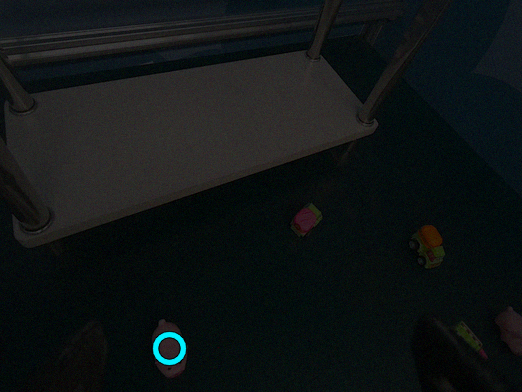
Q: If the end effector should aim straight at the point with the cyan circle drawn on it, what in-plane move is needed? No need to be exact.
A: Left by 3 inches and down by 8 inches.
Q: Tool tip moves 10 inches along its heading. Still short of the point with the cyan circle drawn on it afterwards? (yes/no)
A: No.
